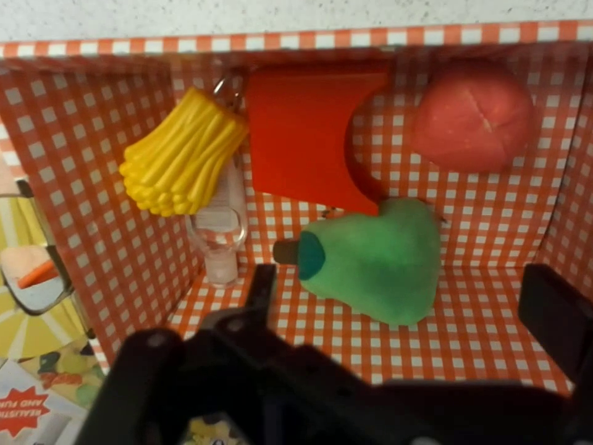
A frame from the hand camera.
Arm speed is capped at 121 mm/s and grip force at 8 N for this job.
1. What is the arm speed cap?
The arm speed is capped at 121 mm/s.
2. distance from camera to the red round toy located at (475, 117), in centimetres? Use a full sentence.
From where the picture was taken, the red round toy located at (475, 117) is about 18.6 centimetres away.
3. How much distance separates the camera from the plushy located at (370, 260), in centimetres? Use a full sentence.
The plushy located at (370, 260) appears at a camera distance of 22.6 centimetres.
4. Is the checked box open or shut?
Open
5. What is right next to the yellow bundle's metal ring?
The red curved-edge piece
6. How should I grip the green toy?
Gently, around its body
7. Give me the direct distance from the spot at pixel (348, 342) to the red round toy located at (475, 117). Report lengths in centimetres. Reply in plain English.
Straight-line distance, the spot at pixel (348, 342) to the red round toy located at (475, 117): 13.8 centimetres.
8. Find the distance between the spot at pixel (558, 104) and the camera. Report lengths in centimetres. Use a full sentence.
In this image, the depth of the spot at pixel (558, 104) is roughly 22.7 centimetres.
